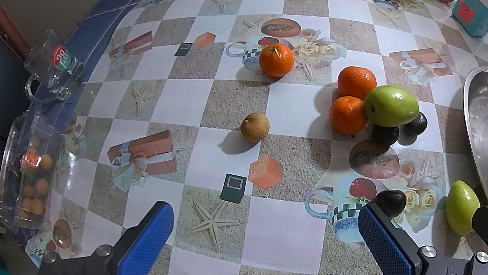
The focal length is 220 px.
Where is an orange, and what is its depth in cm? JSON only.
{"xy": [347, 117], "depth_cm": 18.2}
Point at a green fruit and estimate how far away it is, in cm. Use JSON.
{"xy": [390, 105], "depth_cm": 15.4}
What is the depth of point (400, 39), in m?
0.25
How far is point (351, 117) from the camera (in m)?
0.18
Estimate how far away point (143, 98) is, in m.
0.25
